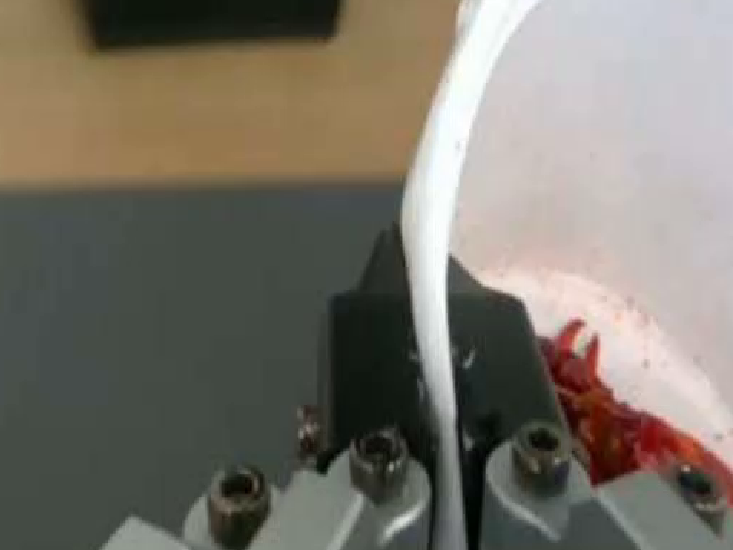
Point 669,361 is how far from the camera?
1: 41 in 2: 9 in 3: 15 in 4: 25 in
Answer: 2
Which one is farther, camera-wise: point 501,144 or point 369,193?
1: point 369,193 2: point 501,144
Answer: 1
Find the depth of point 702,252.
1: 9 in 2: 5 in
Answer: 1
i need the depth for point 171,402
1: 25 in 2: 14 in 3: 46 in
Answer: 2
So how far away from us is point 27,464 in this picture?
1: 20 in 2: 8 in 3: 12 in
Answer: 3
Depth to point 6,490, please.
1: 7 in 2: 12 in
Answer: 2
